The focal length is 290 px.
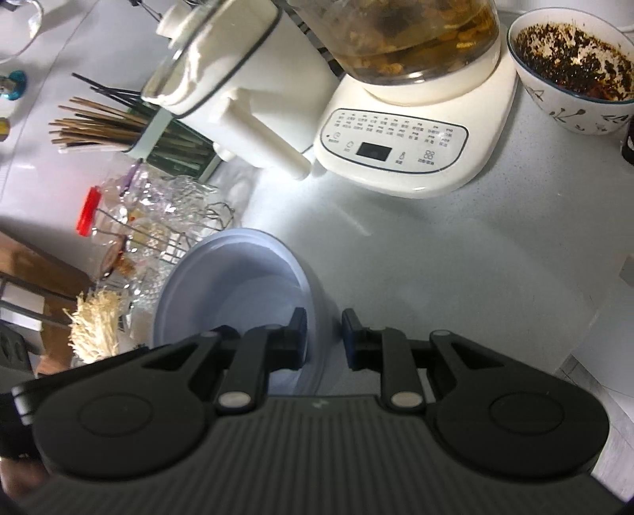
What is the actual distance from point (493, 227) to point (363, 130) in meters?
0.134

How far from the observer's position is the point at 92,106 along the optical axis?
0.306 meters

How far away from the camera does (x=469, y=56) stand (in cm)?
16.2

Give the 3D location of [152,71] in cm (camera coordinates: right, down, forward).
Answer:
(-28.9, -29.3, 37.8)

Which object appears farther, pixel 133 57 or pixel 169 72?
pixel 133 57

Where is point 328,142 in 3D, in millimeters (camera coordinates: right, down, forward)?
(6, -92, 260)

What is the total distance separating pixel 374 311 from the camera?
0.220 metres

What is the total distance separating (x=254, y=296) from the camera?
17.7 cm

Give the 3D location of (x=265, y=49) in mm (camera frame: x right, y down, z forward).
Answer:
(-51, -176, 222)

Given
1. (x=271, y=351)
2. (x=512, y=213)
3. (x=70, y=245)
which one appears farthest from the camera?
(x=70, y=245)

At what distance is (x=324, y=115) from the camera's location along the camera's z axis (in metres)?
0.279

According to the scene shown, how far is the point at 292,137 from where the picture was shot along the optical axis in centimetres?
30.2

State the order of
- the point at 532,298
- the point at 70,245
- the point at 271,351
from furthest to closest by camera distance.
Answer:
the point at 70,245
the point at 532,298
the point at 271,351

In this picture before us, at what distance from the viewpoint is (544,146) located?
0.175 metres

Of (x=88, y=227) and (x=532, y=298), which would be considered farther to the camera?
(x=88, y=227)

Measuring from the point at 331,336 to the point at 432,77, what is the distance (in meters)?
0.190

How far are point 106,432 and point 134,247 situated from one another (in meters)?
0.282

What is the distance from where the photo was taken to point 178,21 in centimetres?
20.5

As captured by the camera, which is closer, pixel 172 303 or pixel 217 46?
pixel 172 303

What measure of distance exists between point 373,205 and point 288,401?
8.45 inches

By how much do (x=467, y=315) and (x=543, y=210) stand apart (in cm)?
9.5

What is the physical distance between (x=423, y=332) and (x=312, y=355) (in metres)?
0.113

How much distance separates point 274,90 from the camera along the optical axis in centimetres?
25.1
